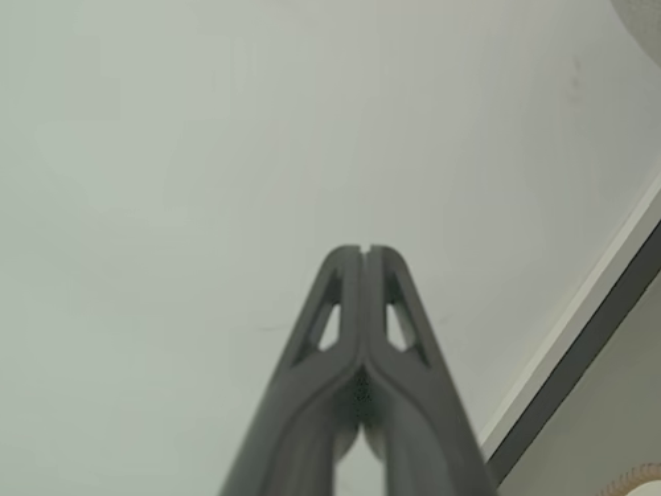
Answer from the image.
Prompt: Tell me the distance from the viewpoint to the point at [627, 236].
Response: 64.9 centimetres from the camera.

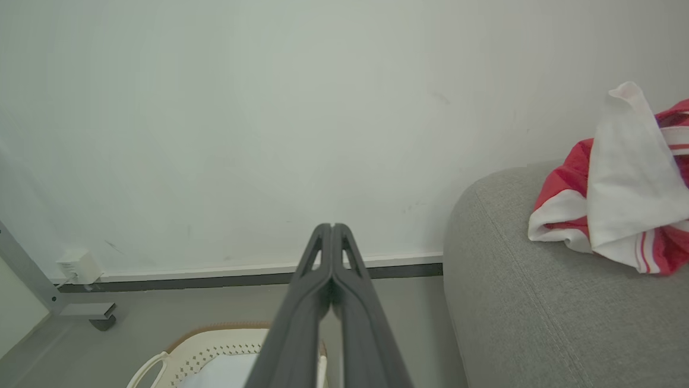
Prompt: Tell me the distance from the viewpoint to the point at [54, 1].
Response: 50.9 centimetres from the camera.

